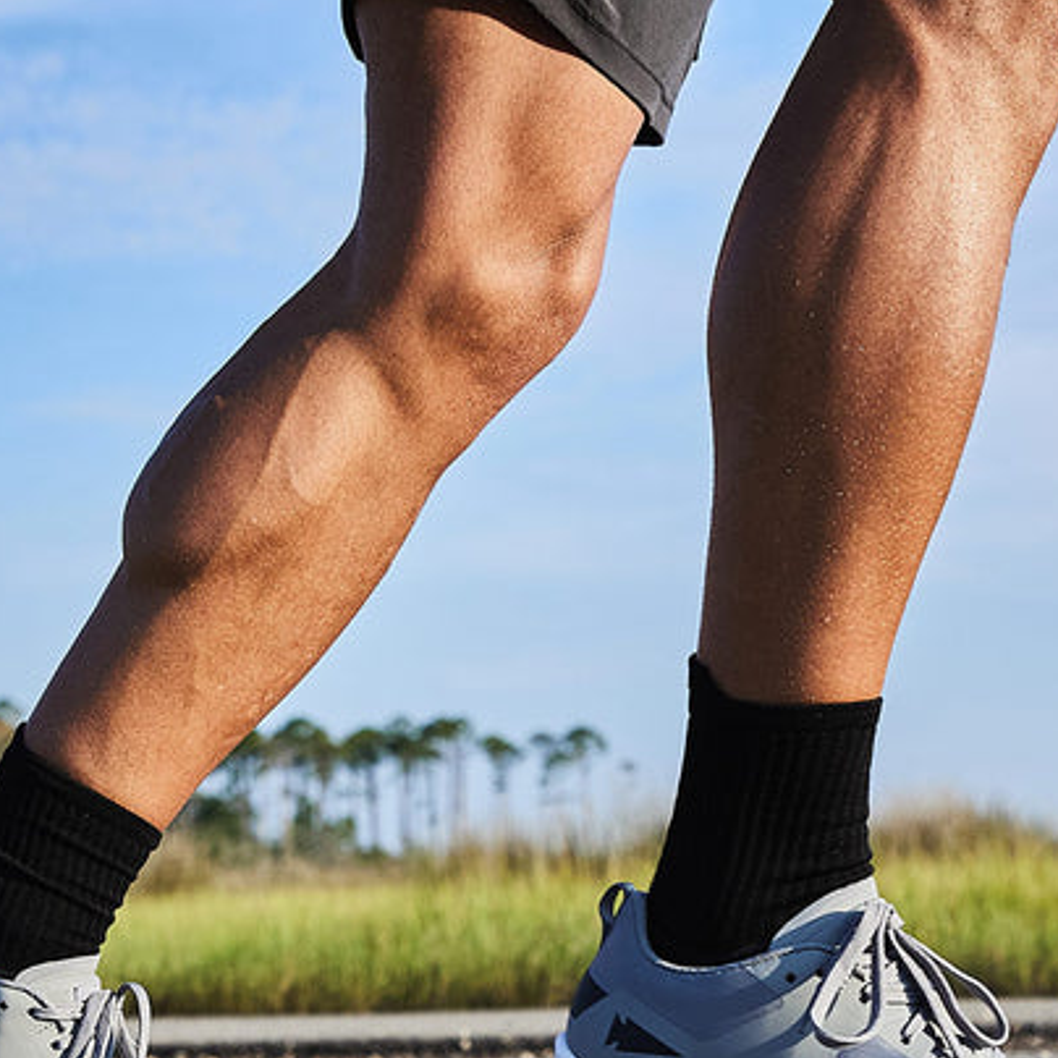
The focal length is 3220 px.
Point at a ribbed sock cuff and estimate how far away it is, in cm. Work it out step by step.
Position in the image: (760, 820)
Edge pixels: (682, 965), (820, 705)
Apparent size = sqrt((820 - 682)^2 + (965 - 705)^2) = 294 px
Real size ≈ 13.2 cm
Depth = focal length * real size / apparent size = 3220 * 13.2 / 294 = 144.6 cm
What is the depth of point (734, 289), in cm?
142.1
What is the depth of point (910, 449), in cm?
141.0
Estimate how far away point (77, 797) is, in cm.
148.2
